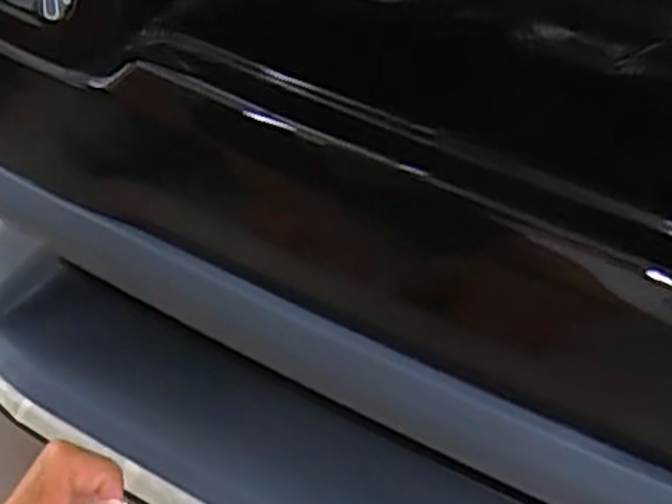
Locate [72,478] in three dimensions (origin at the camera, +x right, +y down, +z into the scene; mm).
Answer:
(-107, 92, 331)

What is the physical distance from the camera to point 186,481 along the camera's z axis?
463 millimetres

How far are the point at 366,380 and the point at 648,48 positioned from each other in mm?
145

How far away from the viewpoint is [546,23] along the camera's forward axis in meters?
0.280

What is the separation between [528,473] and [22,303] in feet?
1.095

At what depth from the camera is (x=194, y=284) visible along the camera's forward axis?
33.8 cm

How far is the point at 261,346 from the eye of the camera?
1.140ft

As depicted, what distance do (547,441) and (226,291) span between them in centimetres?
12.9

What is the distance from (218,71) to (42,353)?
290 millimetres

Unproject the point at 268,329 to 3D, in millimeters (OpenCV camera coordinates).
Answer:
(-27, 30, 332)

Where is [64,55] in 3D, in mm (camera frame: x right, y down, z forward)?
(-94, -67, 293)

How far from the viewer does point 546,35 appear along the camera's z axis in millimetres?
282

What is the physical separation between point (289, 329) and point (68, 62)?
4.88 inches

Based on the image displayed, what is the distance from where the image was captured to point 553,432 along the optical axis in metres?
0.301

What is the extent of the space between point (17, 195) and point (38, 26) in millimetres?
93

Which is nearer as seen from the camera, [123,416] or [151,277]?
[151,277]

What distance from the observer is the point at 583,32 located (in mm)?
277

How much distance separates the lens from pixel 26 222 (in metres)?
0.376

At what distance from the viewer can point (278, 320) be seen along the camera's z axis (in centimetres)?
32.4

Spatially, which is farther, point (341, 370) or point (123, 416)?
point (123, 416)
